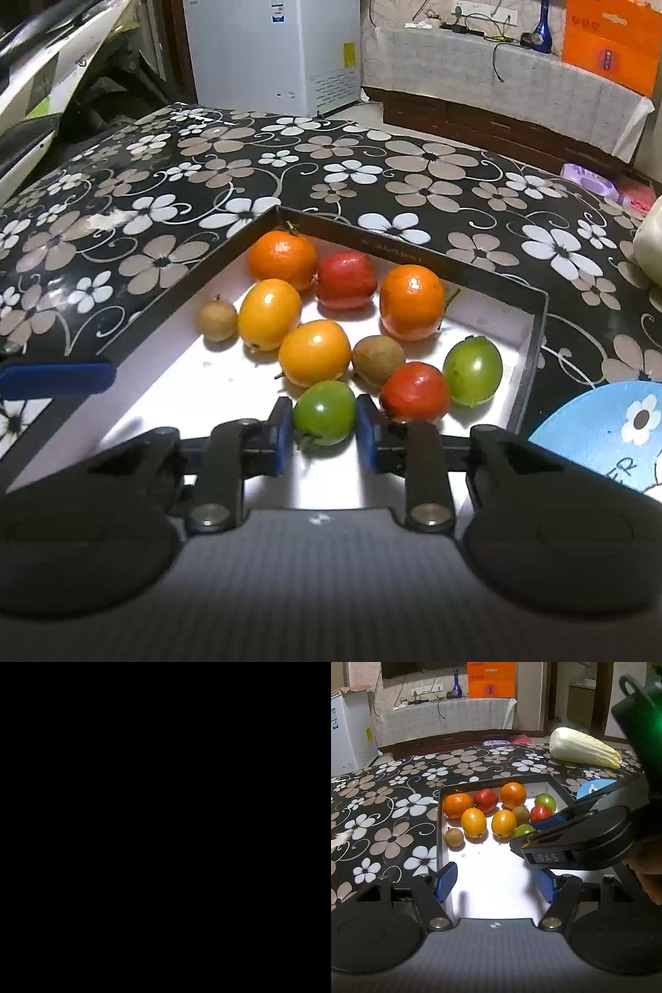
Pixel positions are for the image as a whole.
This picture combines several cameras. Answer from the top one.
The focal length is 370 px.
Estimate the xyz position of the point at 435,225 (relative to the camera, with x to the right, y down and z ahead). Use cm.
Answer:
(8.3, -8.3, 28.8)

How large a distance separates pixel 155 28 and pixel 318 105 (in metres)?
1.169

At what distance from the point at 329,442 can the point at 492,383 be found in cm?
7.9

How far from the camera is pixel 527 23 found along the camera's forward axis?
1.163 meters

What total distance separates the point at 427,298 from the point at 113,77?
54.15 inches

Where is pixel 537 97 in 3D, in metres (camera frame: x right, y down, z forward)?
(0.843, -0.927, 1.144)

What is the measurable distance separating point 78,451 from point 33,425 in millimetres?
32

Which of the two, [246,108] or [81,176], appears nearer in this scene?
[81,176]

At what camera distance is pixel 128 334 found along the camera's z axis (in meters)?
0.170

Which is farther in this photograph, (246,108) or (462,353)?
(246,108)

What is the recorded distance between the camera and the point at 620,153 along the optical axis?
3.488ft

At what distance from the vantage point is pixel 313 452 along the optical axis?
0.550 feet

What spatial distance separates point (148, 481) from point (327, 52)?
199.5 centimetres

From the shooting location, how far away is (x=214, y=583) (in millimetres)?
41

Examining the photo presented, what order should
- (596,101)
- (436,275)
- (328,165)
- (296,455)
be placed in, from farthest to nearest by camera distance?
(596,101) → (328,165) → (436,275) → (296,455)

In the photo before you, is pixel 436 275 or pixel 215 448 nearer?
pixel 215 448

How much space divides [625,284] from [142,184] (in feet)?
1.601

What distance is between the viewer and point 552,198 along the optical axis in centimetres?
32.3

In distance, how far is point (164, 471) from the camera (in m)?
0.071

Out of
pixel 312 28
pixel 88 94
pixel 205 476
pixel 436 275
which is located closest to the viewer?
pixel 205 476

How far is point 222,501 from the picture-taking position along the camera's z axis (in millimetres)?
61

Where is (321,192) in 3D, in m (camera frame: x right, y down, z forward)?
(-0.008, -0.125, 0.325)

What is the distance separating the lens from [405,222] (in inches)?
11.43
